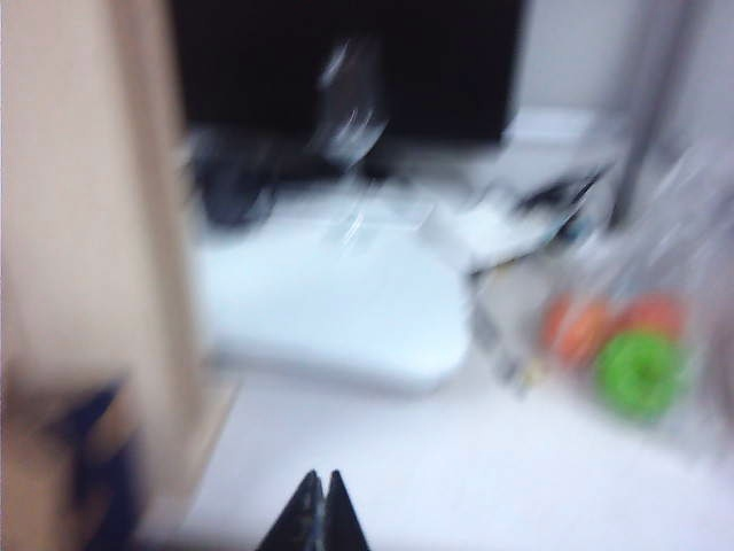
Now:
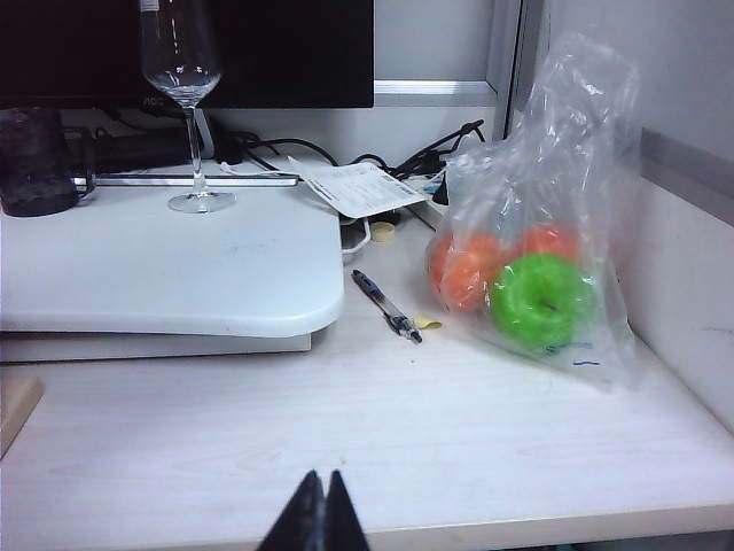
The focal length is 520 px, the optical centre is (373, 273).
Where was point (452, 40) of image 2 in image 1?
[596, 79]
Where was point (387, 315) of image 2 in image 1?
[501, 358]
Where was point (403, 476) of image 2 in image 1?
[502, 512]
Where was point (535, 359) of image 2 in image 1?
[630, 424]
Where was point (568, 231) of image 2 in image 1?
[676, 324]
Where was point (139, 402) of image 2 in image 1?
[305, 411]
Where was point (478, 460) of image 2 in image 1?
[566, 510]
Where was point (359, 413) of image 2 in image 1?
[471, 450]
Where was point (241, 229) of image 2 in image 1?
[384, 266]
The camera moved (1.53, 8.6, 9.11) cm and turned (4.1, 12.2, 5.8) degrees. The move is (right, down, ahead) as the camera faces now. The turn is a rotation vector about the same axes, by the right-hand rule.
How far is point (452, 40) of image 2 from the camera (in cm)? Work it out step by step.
Same point in image 1: (596, 79)
Lens distortion: small
With the camera's turn undone = (596, 79) rotated by (-4.1, -12.2, -5.8) degrees = (454, 116)
Parallax in y = 116 − 40 = 76 px
Pixels from centre = 116 − 273 = -157 px
Depth = (focal length × move down − pixels from centre × move ahead) / parallax = (520 × 8.6 − (-157) × 9.11) / 76 = (4472 − (-1430.27)) / 76 = 5902.27 / 76 = 77.7 cm
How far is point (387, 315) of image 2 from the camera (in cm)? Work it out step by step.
Same point in image 1: (501, 358)
Lens distortion: small
With the camera's turn undone = (501, 358) rotated by (-4.1, -12.2, -5.8) degrees = (398, 386)
Parallax in y = 386 − 315 = 71 px
Pixels from centre = 386 − 273 = 113 px
Depth = (focal length × move down − pixels from centre × move ahead) / parallax = (520 × 8.6 − 113 × 9.11) / 71 = (4472 − 1029.43) / 71 = 3442.57 / 71 = 48.5 cm
